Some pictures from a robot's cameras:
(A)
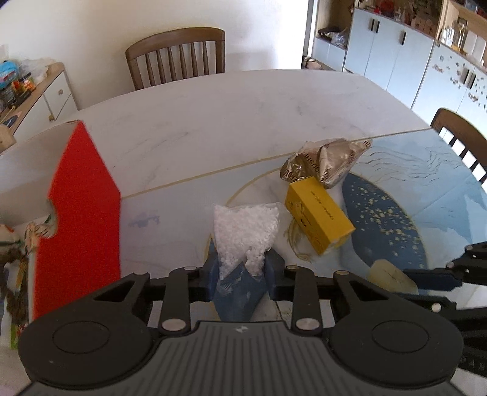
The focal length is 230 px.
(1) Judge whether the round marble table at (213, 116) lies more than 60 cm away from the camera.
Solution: no
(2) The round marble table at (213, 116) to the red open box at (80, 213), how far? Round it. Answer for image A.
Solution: Around 26 cm, point to point.
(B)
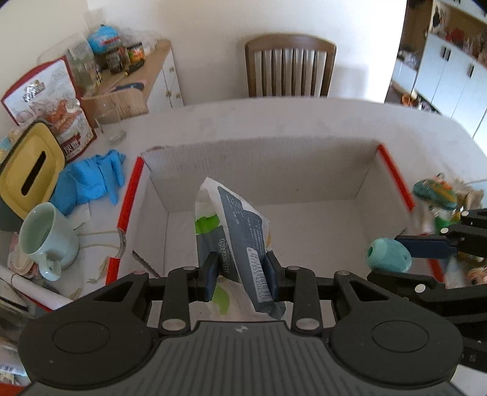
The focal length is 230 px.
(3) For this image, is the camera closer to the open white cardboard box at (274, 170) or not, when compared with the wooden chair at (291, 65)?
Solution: yes
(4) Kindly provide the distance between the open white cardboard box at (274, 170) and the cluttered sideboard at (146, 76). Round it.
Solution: The distance is about 59 cm.
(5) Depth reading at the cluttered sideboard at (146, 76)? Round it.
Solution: The camera is 59 cm from the cluttered sideboard at (146, 76).
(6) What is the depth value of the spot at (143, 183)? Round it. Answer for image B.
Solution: It's about 22 cm away.
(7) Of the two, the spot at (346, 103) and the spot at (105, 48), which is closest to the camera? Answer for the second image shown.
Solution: The spot at (346, 103) is closer to the camera.
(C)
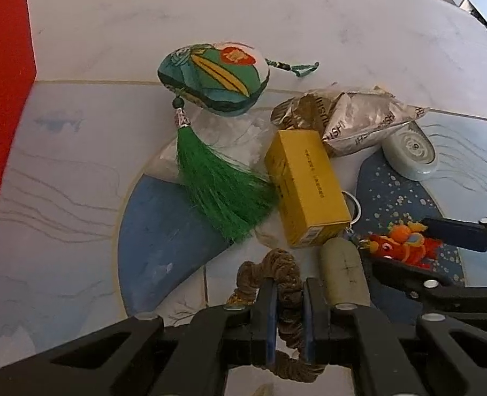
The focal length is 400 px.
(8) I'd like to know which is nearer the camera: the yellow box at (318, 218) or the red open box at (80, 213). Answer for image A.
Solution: The red open box is the nearer one.
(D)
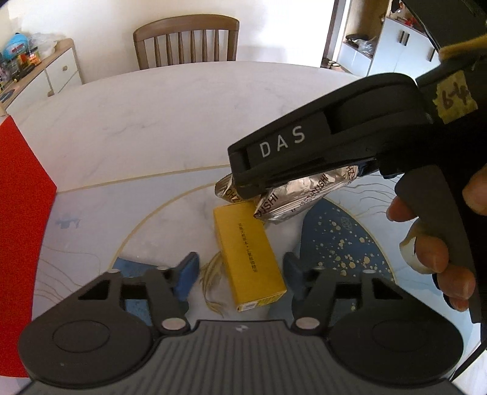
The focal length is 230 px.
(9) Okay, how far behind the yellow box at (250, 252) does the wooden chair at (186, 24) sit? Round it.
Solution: 58 cm.
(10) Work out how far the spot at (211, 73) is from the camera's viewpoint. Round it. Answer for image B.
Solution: Approximately 99 cm.
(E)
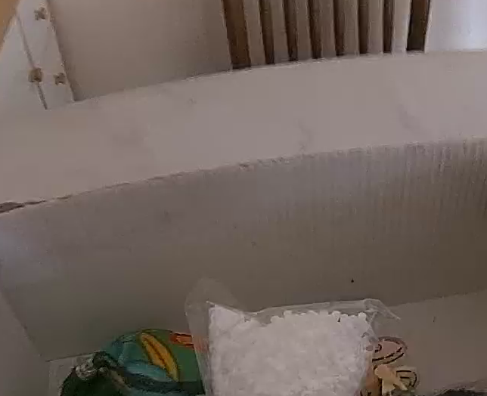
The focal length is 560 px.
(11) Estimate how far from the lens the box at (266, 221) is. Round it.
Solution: I'd say 27 cm.
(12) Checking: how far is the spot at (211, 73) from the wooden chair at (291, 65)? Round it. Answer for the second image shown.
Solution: Just about 40 cm.
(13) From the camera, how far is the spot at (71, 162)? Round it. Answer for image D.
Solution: It's 22 cm away.
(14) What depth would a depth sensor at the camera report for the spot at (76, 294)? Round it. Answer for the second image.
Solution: It's 24 cm away.
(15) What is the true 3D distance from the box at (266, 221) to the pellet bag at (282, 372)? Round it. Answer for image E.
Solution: Roughly 13 cm.
